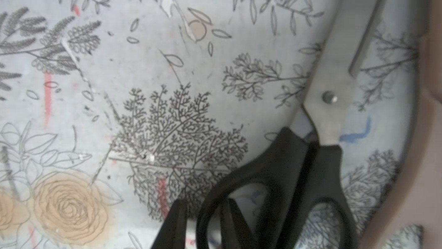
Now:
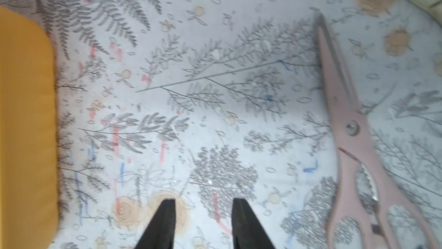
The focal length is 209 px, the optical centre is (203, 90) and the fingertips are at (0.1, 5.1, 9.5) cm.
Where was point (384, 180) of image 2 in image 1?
out of view
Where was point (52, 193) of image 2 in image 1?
out of view
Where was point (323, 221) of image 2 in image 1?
[359, 226]
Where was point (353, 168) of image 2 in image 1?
out of view
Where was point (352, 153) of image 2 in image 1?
out of view
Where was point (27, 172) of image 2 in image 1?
out of view
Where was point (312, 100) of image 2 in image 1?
out of view
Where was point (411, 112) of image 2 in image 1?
out of view
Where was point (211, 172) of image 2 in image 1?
[154, 141]
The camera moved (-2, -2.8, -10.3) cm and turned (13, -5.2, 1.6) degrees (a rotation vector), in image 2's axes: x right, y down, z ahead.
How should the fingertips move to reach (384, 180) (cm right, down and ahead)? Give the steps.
Same point in image 1: out of view, so can't triangulate
Depth ≈ 16.2 cm
Right of the camera ≈ 14.1 cm
Down from the camera ≈ 6.5 cm
From the fingertips = (right, down, depth) - fingertips = (14.1, 6.5, 16.2) - (0.1, 5.1, 9.5) = (14.0, 1.4, 6.7) cm
Between the fingers? no
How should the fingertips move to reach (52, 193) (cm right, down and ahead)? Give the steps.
Same point in image 1: out of view, so can't triangulate
Depth ≈ 19.8 cm
Right of the camera ≈ -14.3 cm
Down from the camera ≈ 9.1 cm
From the fingertips = (right, down, depth) - fingertips = (-14.3, 9.1, 19.8) - (0.1, 5.1, 9.5) = (-14.4, 4.0, 10.3) cm
Between the fingers? no
